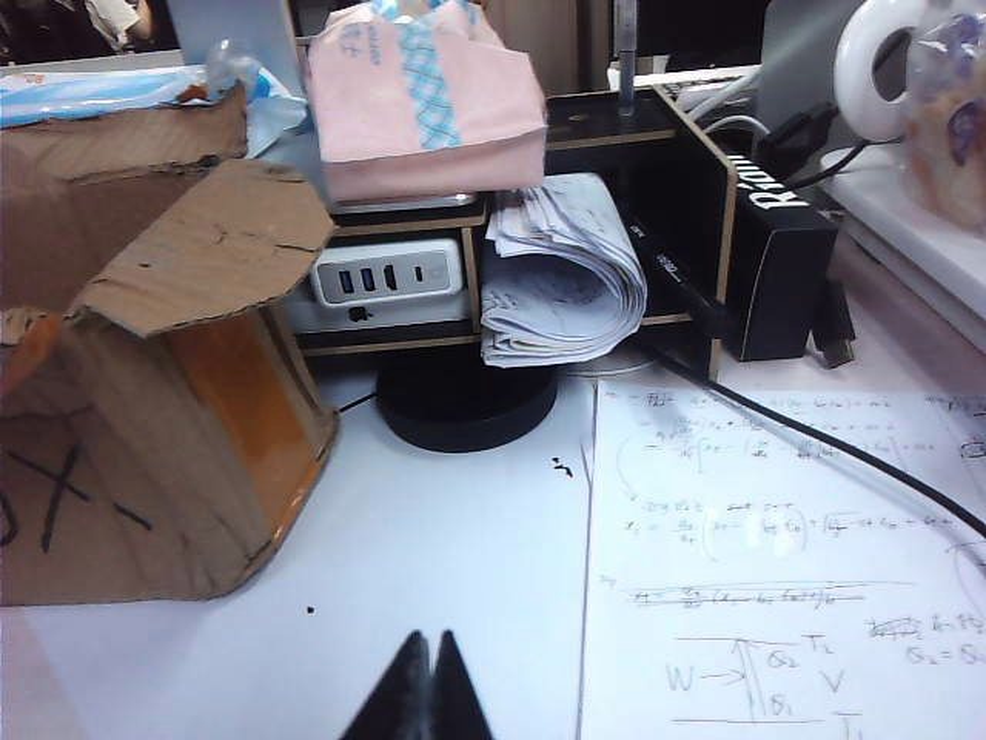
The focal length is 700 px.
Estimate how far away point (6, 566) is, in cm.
28.1
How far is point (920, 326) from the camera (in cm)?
43.1
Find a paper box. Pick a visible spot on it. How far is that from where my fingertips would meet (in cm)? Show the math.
Where the fingertips would meet: pixel (436, 640), depth ≈ 9.6 cm
Paper box: pixel (170, 432), depth ≈ 24.5 cm
Ahead = object depth − fingertip depth = 24.5 − 9.6 = 14.9 cm
Right of the fingertips ≈ -10.7 cm
Down from the fingertips ≈ -1.5 cm
Total distance = √(ahead² + right² + down²) = √(14.9² + (-10.7)² + (-1.5)²) = 18.4 cm
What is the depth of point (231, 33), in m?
0.438
